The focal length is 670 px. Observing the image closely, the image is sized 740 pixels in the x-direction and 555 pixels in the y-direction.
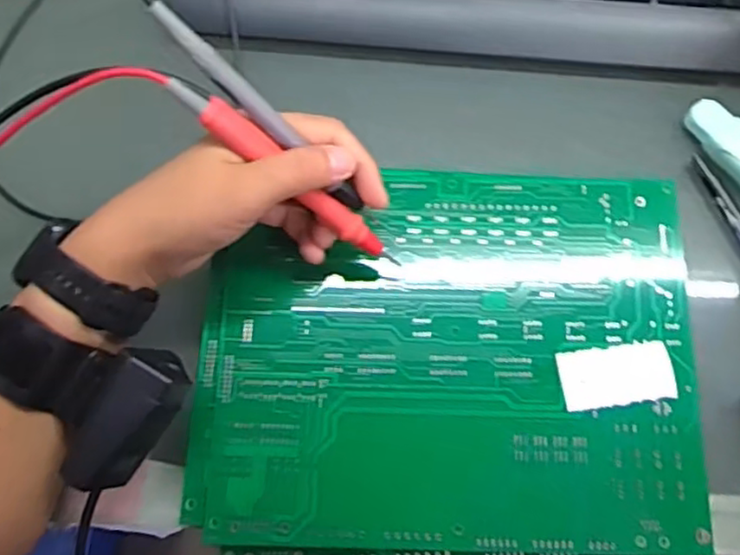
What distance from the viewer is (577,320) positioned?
0.363m

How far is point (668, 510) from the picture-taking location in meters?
0.339

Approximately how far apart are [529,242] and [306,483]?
0.579 ft

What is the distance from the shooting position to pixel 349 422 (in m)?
0.343

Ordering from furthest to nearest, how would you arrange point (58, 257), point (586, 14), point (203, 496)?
1. point (586, 14)
2. point (203, 496)
3. point (58, 257)

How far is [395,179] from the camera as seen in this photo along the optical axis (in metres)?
0.383

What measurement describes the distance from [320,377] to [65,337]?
0.411 ft

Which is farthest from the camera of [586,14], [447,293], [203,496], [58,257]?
[586,14]

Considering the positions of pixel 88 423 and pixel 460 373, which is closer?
pixel 88 423

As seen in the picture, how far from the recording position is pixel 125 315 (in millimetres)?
317

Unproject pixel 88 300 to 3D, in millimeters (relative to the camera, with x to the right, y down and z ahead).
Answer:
(-127, 11, 298)

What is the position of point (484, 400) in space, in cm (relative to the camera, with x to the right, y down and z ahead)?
(5.9, 6.4, 34.9)

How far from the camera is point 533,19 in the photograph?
0.414 metres

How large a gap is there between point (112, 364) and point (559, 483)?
22.5cm

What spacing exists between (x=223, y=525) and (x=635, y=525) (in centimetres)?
20.4

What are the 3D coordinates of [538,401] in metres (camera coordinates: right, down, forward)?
(0.087, 0.064, 0.350)

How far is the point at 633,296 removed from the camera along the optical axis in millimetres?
368

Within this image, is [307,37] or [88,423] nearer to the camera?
[88,423]

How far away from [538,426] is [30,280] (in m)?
0.257

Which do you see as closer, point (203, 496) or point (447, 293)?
point (203, 496)

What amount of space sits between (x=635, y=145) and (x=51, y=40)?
1.236 feet

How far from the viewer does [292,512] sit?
0.329 meters

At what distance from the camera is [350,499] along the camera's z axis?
1.088 feet
